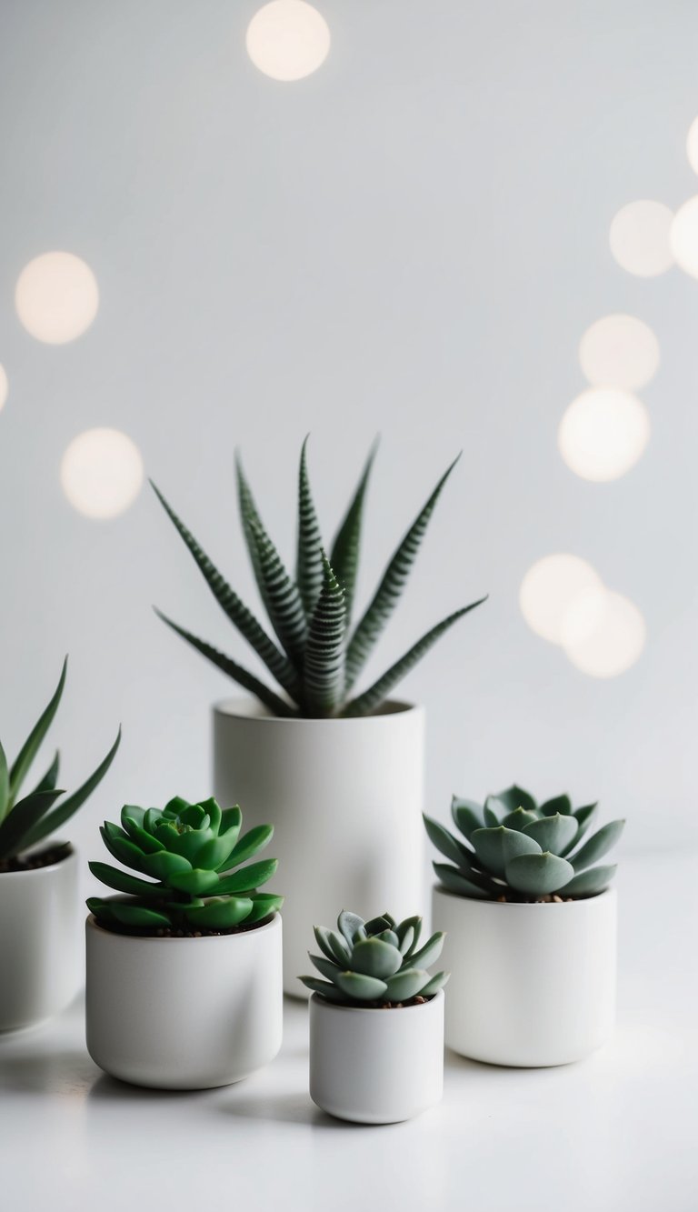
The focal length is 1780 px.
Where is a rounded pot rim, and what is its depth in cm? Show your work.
Location: (262, 716)
Edges: (214, 712), (420, 712)
Apparent size = 420 - 214 = 206 px
Actual size ≈ 10.2 cm
Distance from the camera = focal length * actual size / apparent size = 1780 * 10.2 / 206 = 88.1 cm
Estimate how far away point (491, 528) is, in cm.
108.2
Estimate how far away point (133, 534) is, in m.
1.00
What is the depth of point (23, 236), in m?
0.97
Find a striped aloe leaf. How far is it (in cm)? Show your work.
Location: (391, 588)
Edges: (347, 687), (458, 455)
Apparent size = sqrt((458 - 347)^2 + (687 - 455)^2) = 257 px
Actual size ≈ 12.5 cm
Distance from the camera = focal length * actual size / apparent size = 1780 * 12.5 / 257 = 86.6 cm
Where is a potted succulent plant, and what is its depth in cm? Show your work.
Location: (320, 714)
Edges: (296, 996), (301, 457)
Apparent size = sqrt((301 - 296)^2 + (996 - 457)^2) = 539 px
Actual size ≈ 25.2 cm
Distance from the camera = focal length * actual size / apparent size = 1780 * 25.2 / 539 = 83.2 cm
